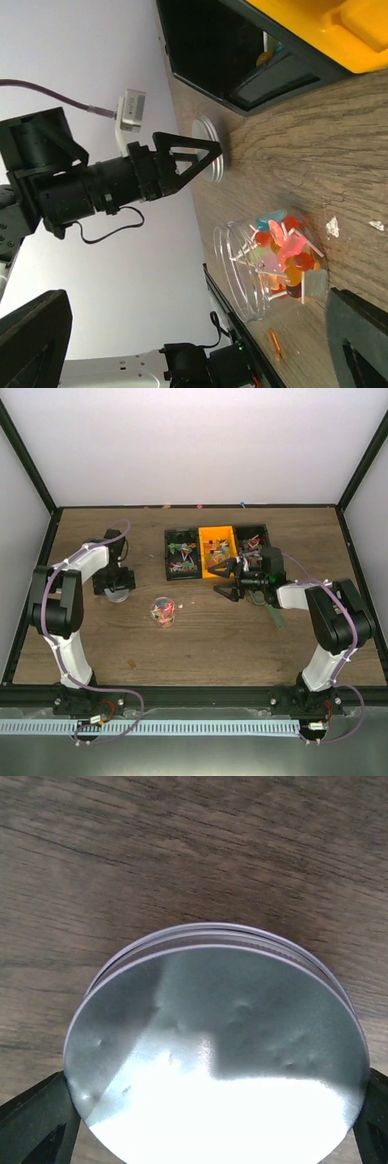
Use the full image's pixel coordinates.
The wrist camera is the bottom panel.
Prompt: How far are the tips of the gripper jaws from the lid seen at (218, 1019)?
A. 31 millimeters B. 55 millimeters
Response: A. 31 millimeters

